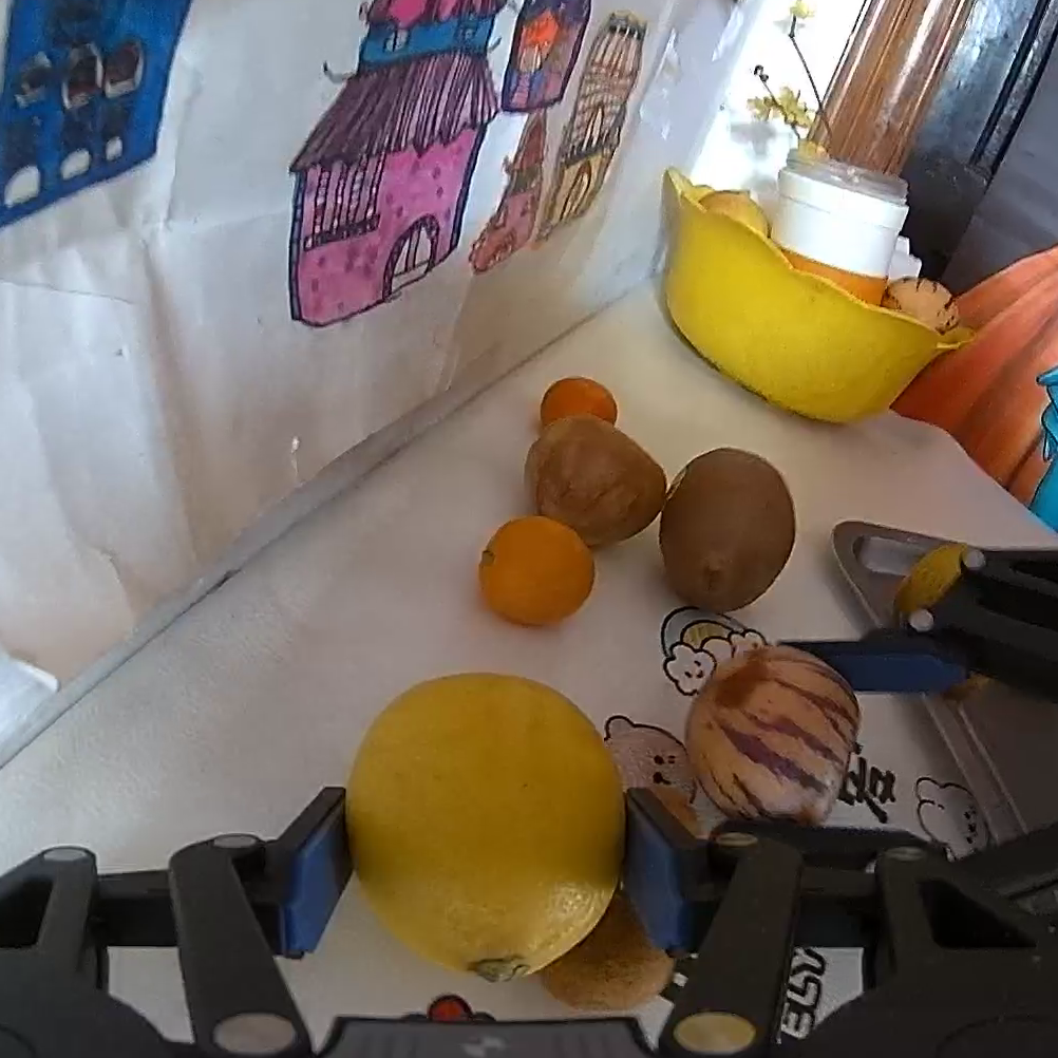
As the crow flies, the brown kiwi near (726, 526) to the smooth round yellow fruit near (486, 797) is 16 cm.
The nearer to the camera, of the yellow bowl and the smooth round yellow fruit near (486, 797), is the smooth round yellow fruit.
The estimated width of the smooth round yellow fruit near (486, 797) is 5 cm.
